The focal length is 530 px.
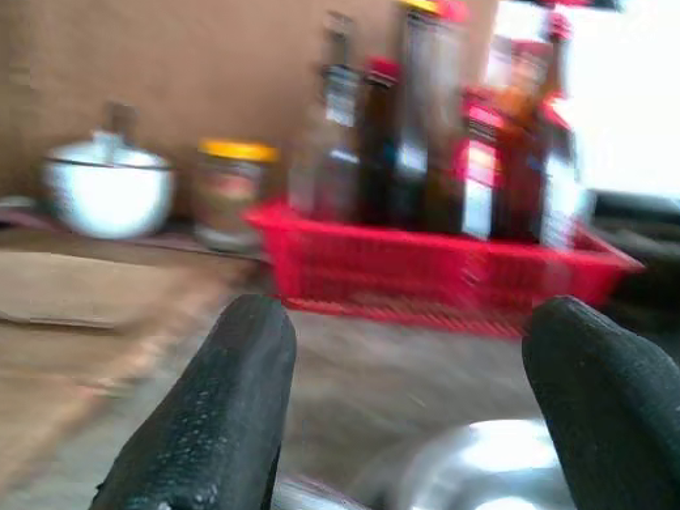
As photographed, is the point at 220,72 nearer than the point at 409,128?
No

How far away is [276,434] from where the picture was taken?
0.081 m

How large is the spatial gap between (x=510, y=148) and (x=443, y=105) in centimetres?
7.9

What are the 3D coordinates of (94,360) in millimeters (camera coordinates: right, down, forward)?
(-148, 64, 328)

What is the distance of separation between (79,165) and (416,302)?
38.4cm

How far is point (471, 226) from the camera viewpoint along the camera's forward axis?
0.433m

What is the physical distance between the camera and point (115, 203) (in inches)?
23.08

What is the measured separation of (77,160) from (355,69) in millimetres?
323

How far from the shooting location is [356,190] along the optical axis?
1.505 ft

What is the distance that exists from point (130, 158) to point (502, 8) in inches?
17.29

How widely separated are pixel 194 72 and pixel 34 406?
0.475 m

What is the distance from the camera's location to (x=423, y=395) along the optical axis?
0.336m

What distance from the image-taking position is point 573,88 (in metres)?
0.422

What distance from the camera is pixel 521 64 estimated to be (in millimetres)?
488

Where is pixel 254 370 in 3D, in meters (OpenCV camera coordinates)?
(-0.012, 0.016, 0.075)

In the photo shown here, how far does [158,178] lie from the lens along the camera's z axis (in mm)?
612

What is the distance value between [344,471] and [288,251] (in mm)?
214

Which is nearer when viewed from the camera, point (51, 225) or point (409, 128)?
point (409, 128)

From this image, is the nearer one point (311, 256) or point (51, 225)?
point (311, 256)

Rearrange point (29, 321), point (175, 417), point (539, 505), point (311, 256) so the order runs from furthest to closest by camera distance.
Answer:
1. point (311, 256)
2. point (29, 321)
3. point (539, 505)
4. point (175, 417)

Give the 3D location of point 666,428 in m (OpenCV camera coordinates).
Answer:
(0.038, 0.020, 0.060)

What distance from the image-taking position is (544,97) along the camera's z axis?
425 millimetres

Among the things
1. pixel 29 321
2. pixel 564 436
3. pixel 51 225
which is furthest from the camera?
pixel 51 225
